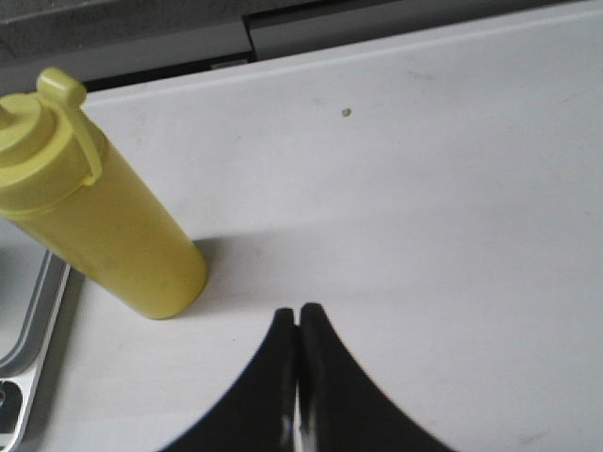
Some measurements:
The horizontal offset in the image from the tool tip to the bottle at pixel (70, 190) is 0.104 m to the left.
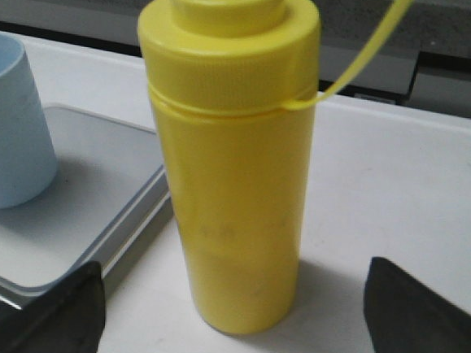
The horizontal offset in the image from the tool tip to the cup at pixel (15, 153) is 0.125 m to the left.
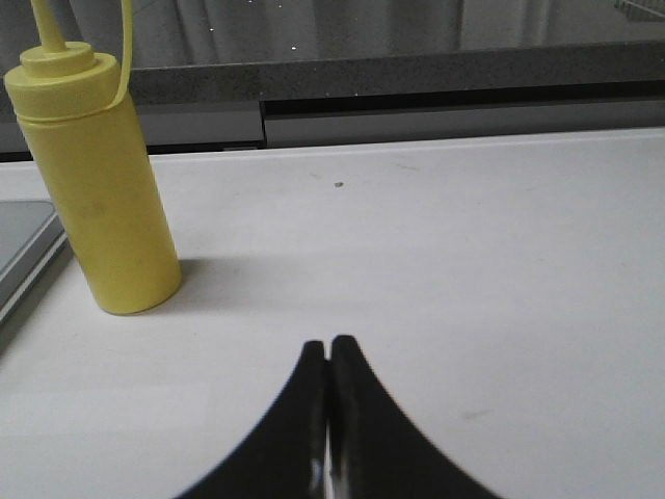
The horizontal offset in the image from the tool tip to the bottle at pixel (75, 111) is 0.138 m to the left.
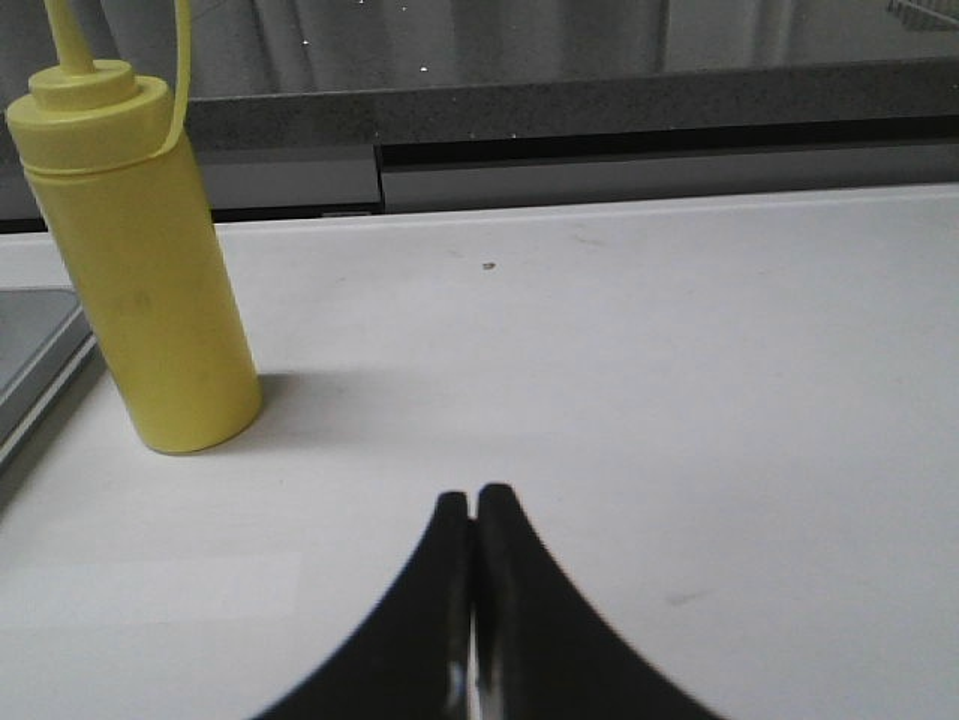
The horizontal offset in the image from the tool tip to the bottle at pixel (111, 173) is 0.138 m to the left.
